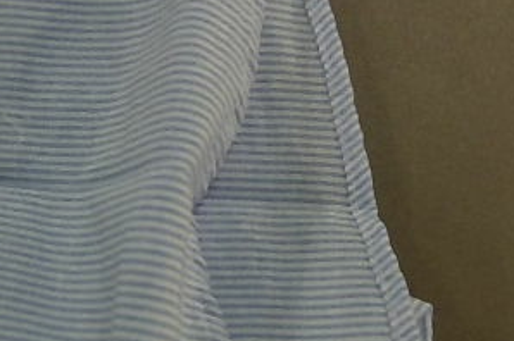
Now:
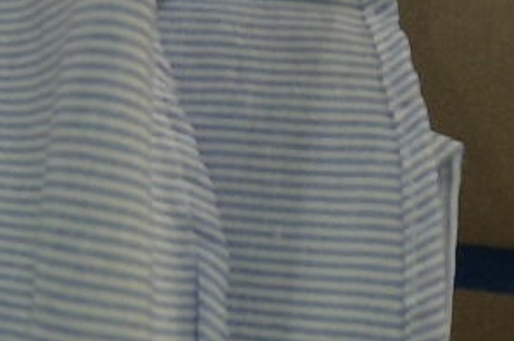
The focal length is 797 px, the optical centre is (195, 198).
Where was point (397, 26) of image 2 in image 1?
[377, 218]
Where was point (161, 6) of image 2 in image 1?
[196, 212]
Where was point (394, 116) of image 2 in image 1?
[381, 287]
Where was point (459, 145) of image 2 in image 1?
[429, 306]
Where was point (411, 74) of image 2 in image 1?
[391, 255]
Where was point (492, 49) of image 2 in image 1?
[447, 227]
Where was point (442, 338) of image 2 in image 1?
out of view
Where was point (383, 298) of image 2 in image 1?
out of view
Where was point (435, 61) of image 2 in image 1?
[405, 238]
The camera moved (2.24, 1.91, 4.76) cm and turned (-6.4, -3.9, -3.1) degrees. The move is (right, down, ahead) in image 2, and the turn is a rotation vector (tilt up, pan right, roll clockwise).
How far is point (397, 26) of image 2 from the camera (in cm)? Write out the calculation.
Same point in image 1: (377, 218)
Lens distortion: small
Corrected for the turn = (377, 218) rotated by (6.4, 3.9, 3.1) degrees = (437, 140)
Disparity in y = 140 - 26 = 114 px
Pixels from centre = 140 - 198 = -58 px
Depth = (focal length · move down - pixels from centre · move ahead) / disparity = (797 · 1.91 - (-58) · 4.76) / 114 = (1522.27 - (-276.08)) / 114 = 1798.35 / 114 = 15.8 cm
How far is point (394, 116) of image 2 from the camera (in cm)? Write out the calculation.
Same point in image 1: (381, 287)
Lens distortion: small
Corrected for the turn = (381, 287) rotated by (6.4, 3.9, 3.1) degrees = (435, 210)
Disparity in y = 210 - 116 = 94 px
Pixels from centre = 210 - 198 = 12 px
Depth = (focal length · move down - pixels from centre · move ahead) / disparity = (797 · 1.91 - 12 · 4.76) / 94 = (1522.27 - 57.12) / 94 = 1465.15 / 94 = 15.6 cm
